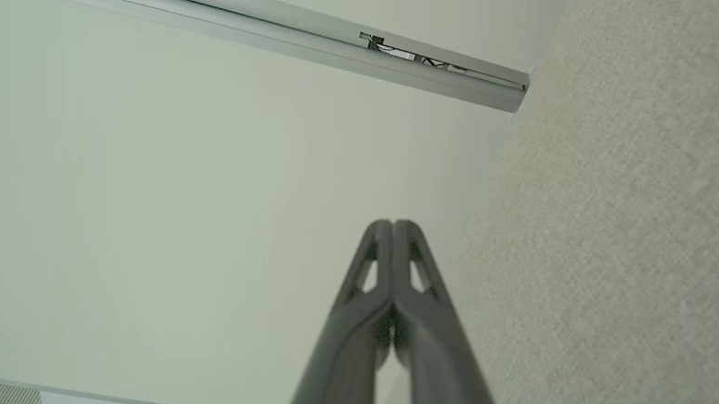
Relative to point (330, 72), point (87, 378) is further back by seventeen inches.
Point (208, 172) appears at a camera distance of thirty inches.
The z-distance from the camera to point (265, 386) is forty-three inches.
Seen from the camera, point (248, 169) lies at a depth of thirty inches.
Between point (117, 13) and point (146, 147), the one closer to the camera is point (117, 13).
